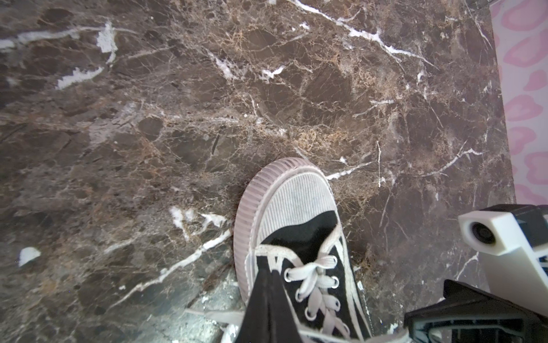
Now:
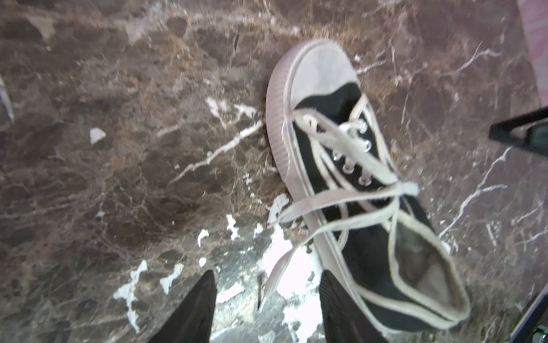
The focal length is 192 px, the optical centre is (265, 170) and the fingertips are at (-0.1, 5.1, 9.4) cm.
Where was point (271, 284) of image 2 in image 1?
out of view
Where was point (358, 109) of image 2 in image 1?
[329, 244]
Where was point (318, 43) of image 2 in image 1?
[297, 171]
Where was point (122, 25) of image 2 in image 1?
[85, 127]
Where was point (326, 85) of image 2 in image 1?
[300, 215]
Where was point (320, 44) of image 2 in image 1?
[300, 172]
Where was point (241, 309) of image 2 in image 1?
out of view
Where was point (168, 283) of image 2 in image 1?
out of view
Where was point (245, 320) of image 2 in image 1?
out of view
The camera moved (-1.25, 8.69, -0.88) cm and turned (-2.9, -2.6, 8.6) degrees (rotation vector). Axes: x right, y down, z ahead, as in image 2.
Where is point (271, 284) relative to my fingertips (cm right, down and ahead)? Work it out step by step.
In image 1: out of view, so can't triangulate
Depth by eye ~ 17.0 cm
Right of the camera ~ 0.5 cm
Down from the camera ~ 9.4 cm
From the fingertips = (right, down, depth) - fingertips = (0.5, 9.4, 17.0) - (-0.1, 5.1, 9.4) = (0.6, 4.3, 7.6) cm
Would closing now pinch that exact spot? no
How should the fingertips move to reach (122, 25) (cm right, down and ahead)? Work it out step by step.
In image 1: (85, 127)
Lens distortion: small
Corrected for the turn = (85, 127) rotated by (2.9, 2.6, -8.6) degrees = (94, 145)
Parallax in y = 145 - 25 = 120 px
Pixels from centre = 145 - 170 = -25 px
Depth = (focal length * move down - pixels from centre * move ahead) / parallax = (192 * 8.69 - (-25) * (-0.88)) / 120 = (1668.48 - 22) / 120 = 1646.48 / 120 = 13.7 cm
Right of the camera ~ -10.3 cm
Down from the camera ~ -9.7 cm
From the fingertips = (right, down, depth) - fingertips = (-10.3, -9.7, 13.7) - (-0.1, 5.1, 9.4) = (-10.2, -14.8, 4.3) cm
Would closing now pinch that exact spot? no
